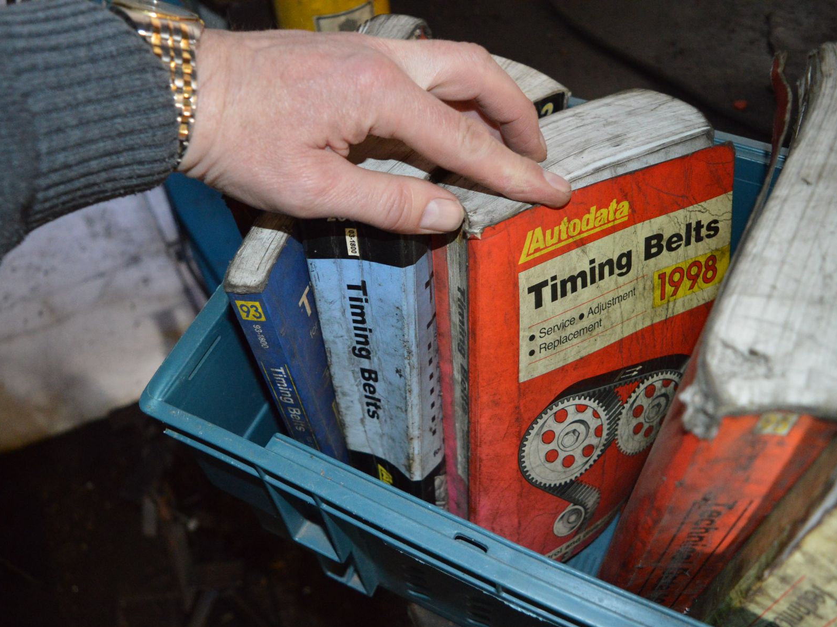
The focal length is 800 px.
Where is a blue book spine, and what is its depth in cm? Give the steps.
Pixel: (382, 348)
Edges: (352, 222), (417, 496)
Apparent span = √((417 - 352)² + (496 - 222)²) = 282 px
Physical span ≈ 19.3 cm
Distance = focal length · physical span / apparent span = 800 · 19.3 / 282 = 54.8 cm
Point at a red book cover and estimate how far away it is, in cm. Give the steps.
Pixel: (585, 343)
Edges: (503, 534), (671, 160)
Apparent span = √((671 - 503)² + (534 - 160)²) = 410 px
Physical span ≈ 28.0 cm
Distance = focal length · physical span / apparent span = 800 · 28.0 / 410 = 54.6 cm
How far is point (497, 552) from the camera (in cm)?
45.4
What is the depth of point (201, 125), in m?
0.473
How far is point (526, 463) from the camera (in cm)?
57.5
